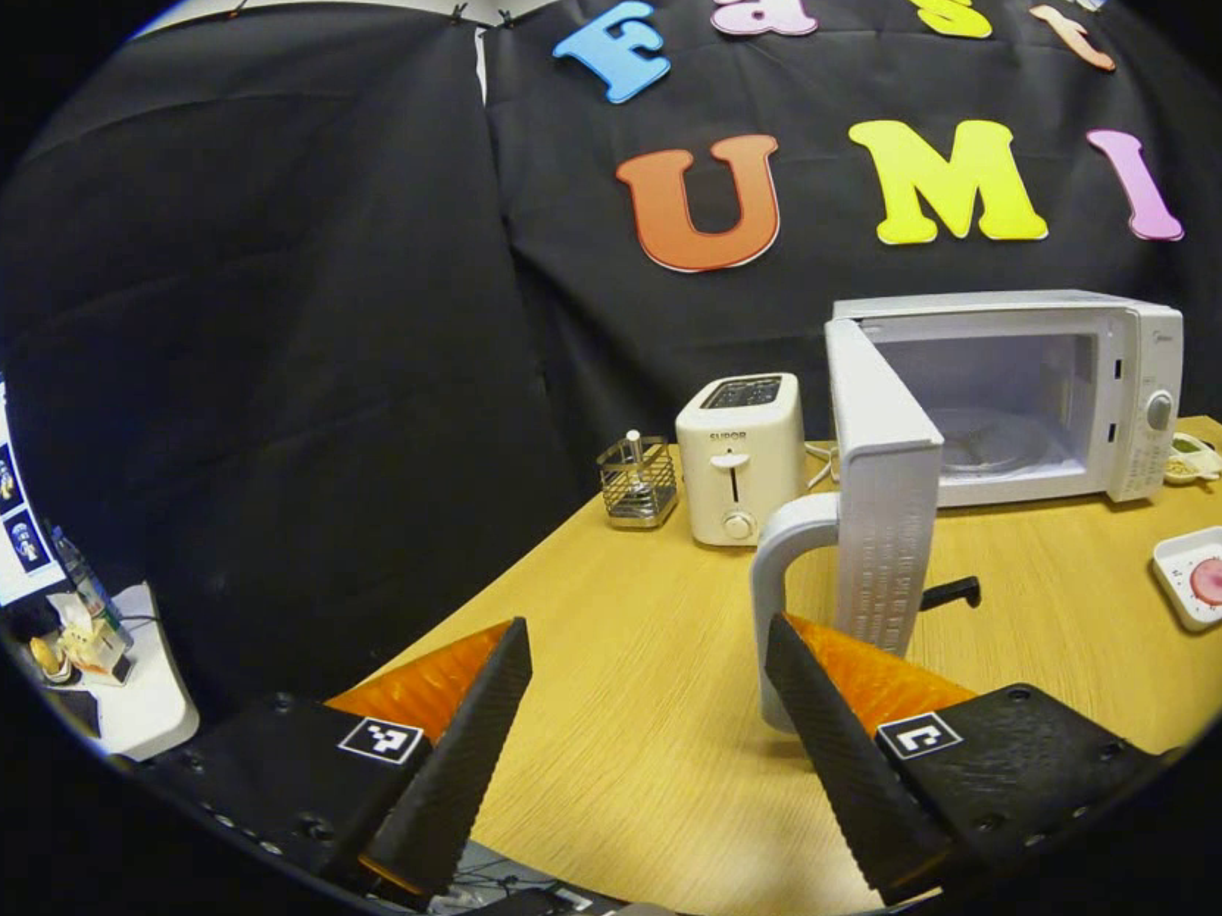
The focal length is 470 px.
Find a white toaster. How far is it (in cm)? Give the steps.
Pixel: (738, 421)
Endpoints: (682, 468), (803, 453)
Span in pixels = √((803 − 682)² + (468 − 453)²) = 122 px
Real span ≈ 11.5 cm
Distance from the camera = focal length × real span / span in pixels = 470 × 11.5 / 122 = 44.3 cm
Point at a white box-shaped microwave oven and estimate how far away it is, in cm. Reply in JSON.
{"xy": [1038, 369], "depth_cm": 43.2}
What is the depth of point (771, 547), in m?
0.15
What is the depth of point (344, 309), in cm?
61.4
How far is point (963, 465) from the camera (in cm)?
43.1
